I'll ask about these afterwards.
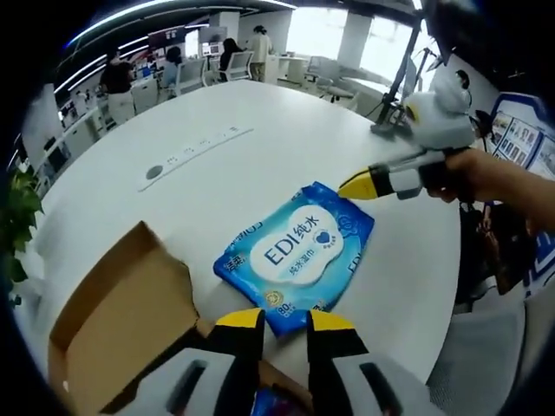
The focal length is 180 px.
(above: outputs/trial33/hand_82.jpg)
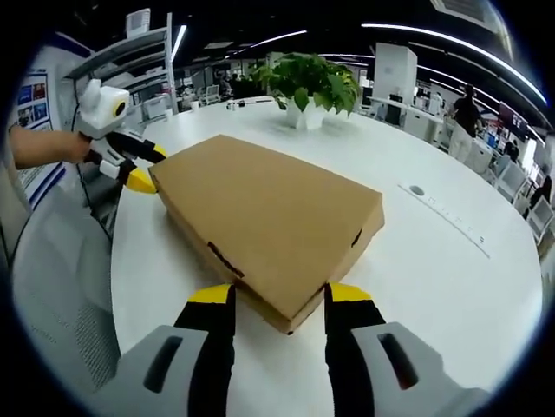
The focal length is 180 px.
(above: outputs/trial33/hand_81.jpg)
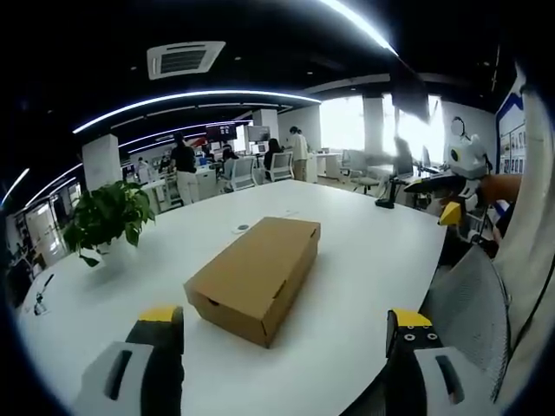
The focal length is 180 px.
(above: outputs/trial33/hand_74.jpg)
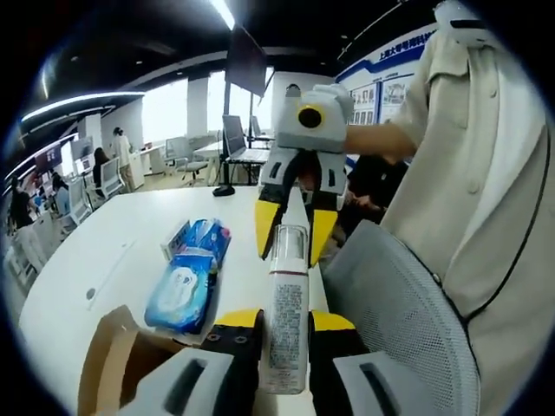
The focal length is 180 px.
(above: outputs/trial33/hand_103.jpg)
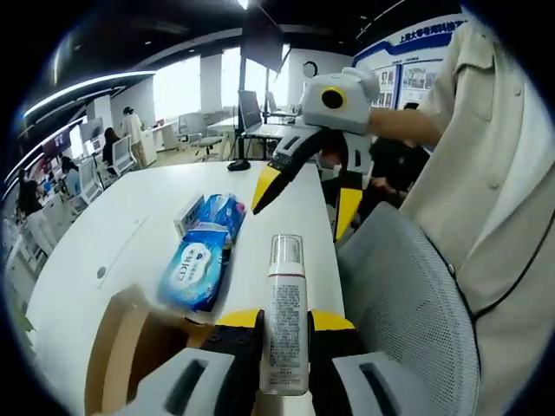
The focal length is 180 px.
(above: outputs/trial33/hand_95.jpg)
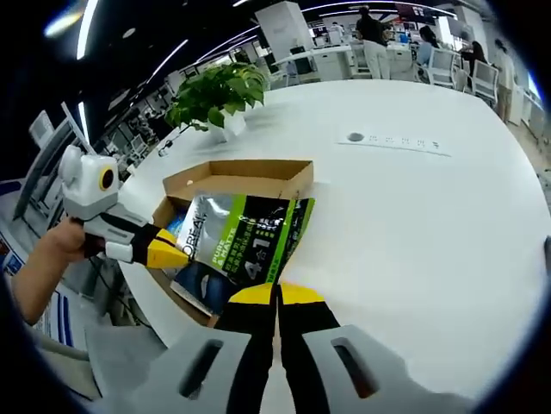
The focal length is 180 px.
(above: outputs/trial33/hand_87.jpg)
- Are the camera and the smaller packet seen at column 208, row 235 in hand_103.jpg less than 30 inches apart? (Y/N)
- Y
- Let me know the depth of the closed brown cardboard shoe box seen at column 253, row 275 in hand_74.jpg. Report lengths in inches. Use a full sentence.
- Seen from the camera, the closed brown cardboard shoe box seen at column 253, row 275 in hand_74.jpg lies at a depth of 11.2 inches.
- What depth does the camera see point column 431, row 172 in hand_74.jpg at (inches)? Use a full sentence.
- From the lens, point column 431, row 172 in hand_74.jpg is about 52.2 inches away.
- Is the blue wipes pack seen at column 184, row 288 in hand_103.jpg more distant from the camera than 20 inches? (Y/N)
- N
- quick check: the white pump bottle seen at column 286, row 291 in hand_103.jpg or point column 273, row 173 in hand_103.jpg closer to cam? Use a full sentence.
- Looking at the white pump bottle seen at column 286, row 291 in hand_103.jpg and point column 273, row 173 in hand_103.jpg, what sits nearer the lens is the white pump bottle seen at column 286, row 291 in hand_103.jpg.
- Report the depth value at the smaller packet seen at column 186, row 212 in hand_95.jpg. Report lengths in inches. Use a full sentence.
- The camera is separated from the smaller packet seen at column 186, row 212 in hand_95.jpg by 15.3 inches.
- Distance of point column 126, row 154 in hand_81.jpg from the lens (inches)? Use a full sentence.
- The scene depth at point column 126, row 154 in hand_81.jpg is 8.9 inches.
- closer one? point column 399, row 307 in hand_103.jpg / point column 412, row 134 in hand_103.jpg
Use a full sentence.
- Measured from the camera, the closer of point column 399, row 307 in hand_103.jpg and point column 412, row 134 in hand_103.jpg is point column 399, row 307 in hand_103.jpg.
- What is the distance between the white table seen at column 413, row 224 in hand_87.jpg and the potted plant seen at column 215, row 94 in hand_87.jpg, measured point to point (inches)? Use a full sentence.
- In the real scene, the white table seen at column 413, row 224 in hand_87.jpg and the potted plant seen at column 215, row 94 in hand_87.jpg are separated by 24.3 inches, point to point.
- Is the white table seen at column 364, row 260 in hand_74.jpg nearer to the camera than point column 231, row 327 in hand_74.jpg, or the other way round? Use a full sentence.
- For point column 231, row 327 in hand_74.jpg versus the white table seen at column 364, row 260 in hand_74.jpg, closer to the camera is point column 231, row 327 in hand_74.jpg.
